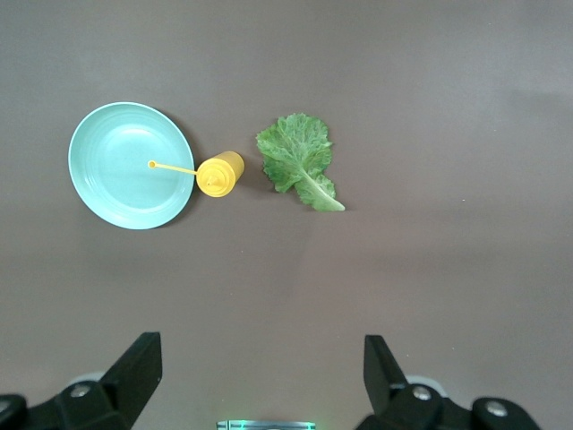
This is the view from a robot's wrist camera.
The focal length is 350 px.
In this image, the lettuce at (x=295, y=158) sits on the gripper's right.
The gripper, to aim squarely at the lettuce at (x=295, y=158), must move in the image up.
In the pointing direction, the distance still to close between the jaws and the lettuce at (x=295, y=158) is 387 millimeters.
